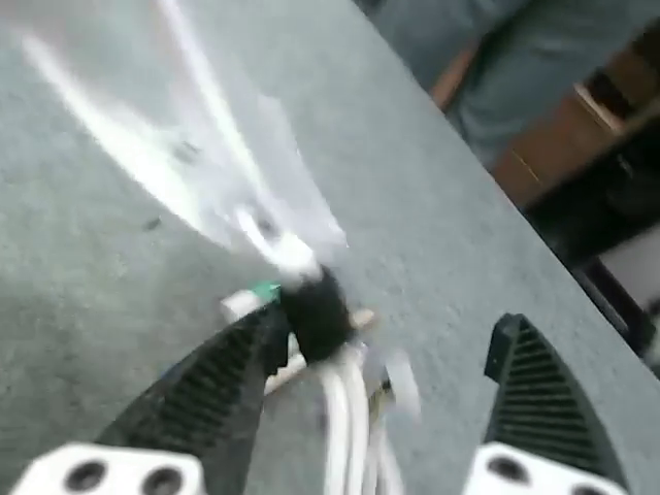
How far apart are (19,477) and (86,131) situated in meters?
0.234

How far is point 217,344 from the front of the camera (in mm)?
107

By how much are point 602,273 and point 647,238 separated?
183mm

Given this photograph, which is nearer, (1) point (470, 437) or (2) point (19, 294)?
(2) point (19, 294)

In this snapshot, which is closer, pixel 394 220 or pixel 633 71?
pixel 394 220

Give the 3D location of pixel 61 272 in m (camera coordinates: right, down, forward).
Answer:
(-0.166, 0.020, 0.300)

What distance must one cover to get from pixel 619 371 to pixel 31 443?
0.494m

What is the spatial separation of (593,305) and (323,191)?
1.019ft

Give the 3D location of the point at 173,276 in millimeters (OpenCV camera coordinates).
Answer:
(-104, 24, 327)

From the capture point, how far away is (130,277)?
31.5 cm

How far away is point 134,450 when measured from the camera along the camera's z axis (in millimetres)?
77

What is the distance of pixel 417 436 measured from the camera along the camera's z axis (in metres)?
0.344

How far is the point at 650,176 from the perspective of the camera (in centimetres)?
133.1

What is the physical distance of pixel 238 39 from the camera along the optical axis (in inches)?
18.33

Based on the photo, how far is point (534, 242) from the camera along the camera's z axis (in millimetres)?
500

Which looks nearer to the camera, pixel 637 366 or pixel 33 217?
pixel 33 217

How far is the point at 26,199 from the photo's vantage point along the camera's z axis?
1.023 ft

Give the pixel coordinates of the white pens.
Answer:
(347, 423)
